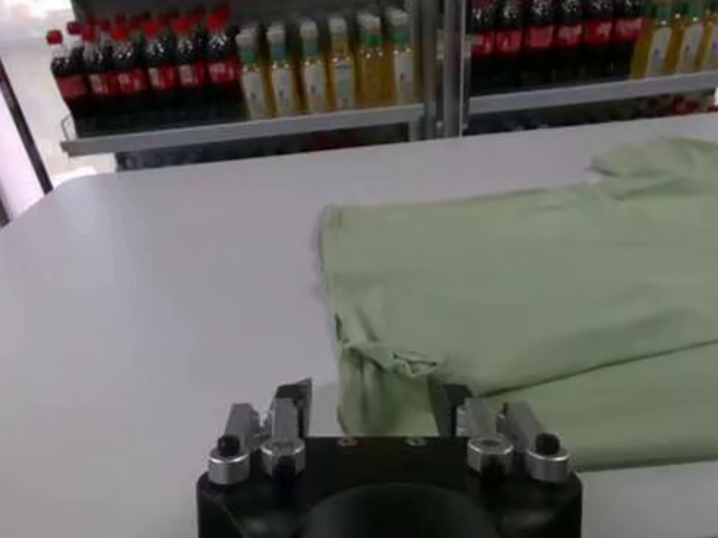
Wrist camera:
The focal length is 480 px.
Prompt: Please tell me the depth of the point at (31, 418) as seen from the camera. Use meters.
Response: ~0.296 m

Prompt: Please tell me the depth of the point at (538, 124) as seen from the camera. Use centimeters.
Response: ~140.8 cm

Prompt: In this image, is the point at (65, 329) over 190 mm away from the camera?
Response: Yes

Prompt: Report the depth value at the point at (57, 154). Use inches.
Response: ~69.9 in

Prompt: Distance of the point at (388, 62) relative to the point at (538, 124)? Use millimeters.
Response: ~521 mm

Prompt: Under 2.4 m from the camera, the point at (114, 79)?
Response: Yes

